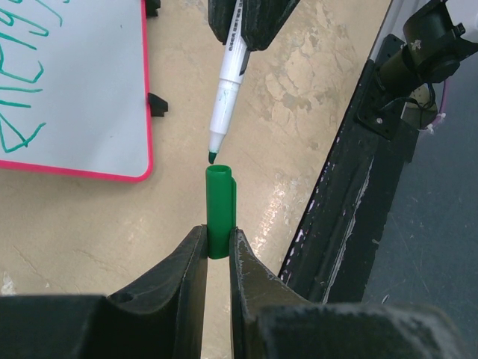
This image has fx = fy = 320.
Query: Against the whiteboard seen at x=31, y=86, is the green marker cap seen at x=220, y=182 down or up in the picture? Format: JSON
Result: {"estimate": "down"}
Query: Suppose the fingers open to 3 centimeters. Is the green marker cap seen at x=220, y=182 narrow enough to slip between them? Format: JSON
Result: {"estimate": true}
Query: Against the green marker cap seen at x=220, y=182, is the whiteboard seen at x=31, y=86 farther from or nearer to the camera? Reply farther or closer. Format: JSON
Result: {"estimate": "farther"}
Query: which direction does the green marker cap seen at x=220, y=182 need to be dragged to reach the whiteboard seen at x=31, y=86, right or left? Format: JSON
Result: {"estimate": "left"}
